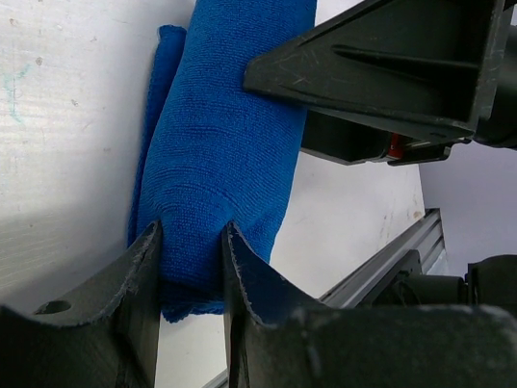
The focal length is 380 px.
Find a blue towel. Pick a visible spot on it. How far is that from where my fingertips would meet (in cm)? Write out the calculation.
Where the fingertips would meet: at (194, 228), depth ≈ 14.8 cm
Blue towel: at (219, 135), depth ≈ 14.1 cm
Ahead = object depth − fingertip depth = 14.1 − 14.8 = -0.7 cm
Right of the fingertips ≈ 1.0 cm
Down from the fingertips ≈ -3.6 cm
Straight-line distance = √(ahead² + right² + down²) = √((-0.7)² + 1.0² + (-3.6)²) = 3.8 cm
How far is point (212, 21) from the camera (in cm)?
16.1
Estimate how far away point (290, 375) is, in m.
0.04
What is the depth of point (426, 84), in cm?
14.2
